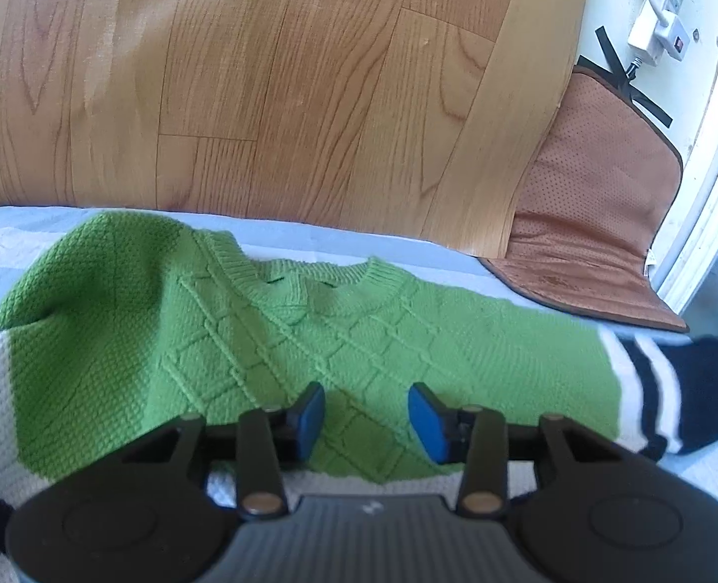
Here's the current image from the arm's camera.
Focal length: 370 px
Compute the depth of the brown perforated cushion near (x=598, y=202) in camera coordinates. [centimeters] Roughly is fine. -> 38 cm
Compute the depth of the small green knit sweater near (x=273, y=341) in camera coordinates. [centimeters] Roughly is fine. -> 17 cm
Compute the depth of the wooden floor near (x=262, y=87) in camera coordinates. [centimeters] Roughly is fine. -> 25 cm
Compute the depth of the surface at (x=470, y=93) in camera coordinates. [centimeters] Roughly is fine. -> 28 cm
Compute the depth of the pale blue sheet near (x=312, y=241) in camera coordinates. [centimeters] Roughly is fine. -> 30 cm
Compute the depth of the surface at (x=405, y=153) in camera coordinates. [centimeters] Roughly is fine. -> 31 cm
